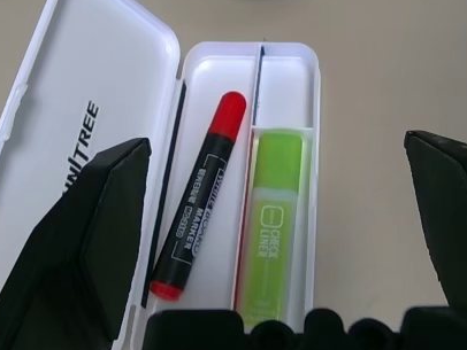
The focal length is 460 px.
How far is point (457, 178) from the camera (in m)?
0.098
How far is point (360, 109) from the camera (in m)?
0.281
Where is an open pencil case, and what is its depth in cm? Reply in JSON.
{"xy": [307, 55], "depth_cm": 29.1}
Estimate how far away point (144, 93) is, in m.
0.267
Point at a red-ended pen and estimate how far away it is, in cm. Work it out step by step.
Pixel: (199, 195)
Edges: (162, 298), (235, 92)
Size in pixels = sqrt((235 - 162)^2 + (298 - 92)^2) = 219 px
Actual size: about 12.5 cm
Depth = focal length * actual size / size in pixels = 460 * 12.5 / 219 = 26.3 cm
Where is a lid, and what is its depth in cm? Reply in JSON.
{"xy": [50, 145], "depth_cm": 21.3}
